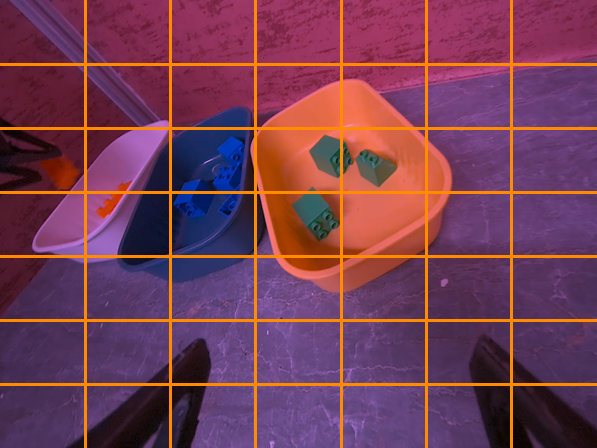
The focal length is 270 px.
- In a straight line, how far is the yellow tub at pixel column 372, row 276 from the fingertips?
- 147 mm
